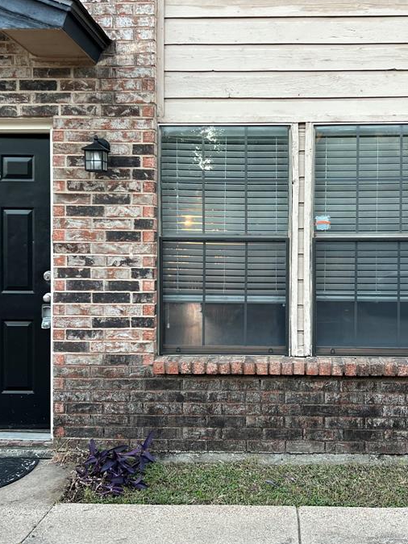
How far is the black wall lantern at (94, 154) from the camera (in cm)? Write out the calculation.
Edges: (96, 135), (96, 173)
Actual span ≈ 25.4 cm
Apparent span = 173 - 135 = 38 px
Focal length ≈ 590 px
Distance from the camera = focal length · actual span / apparent span = 590 · 25.4 / 38 = 394.4 cm
